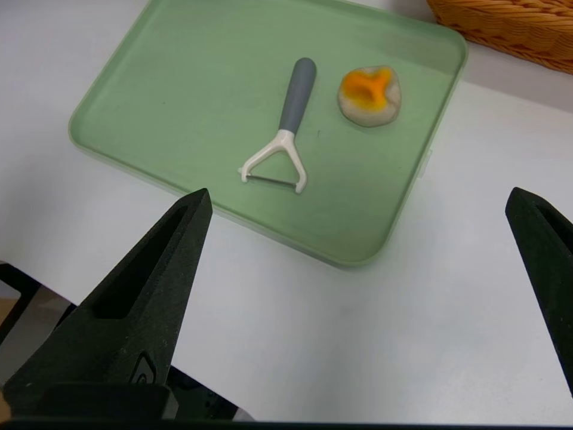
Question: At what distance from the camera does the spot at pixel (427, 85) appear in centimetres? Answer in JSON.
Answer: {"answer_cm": 38.0}

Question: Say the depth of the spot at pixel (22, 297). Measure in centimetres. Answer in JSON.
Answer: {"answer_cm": 55.0}

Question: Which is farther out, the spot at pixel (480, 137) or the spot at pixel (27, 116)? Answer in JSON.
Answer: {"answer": "spot at pixel (27, 116)"}

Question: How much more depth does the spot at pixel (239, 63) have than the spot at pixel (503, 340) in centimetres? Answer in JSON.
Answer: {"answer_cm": 14.9}

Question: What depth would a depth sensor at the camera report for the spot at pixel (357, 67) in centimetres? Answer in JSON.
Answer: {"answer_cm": 40.6}

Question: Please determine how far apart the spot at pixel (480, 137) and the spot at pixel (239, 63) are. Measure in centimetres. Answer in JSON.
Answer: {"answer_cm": 27.1}

